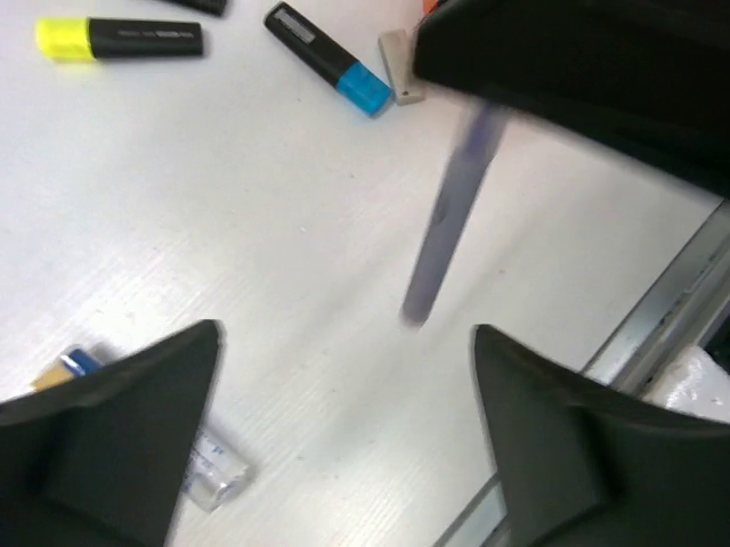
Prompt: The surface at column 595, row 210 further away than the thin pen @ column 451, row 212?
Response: Yes

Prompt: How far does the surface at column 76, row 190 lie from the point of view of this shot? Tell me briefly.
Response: The surface at column 76, row 190 sits 29.7 cm from the camera.

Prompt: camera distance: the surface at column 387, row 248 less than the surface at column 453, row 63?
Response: No

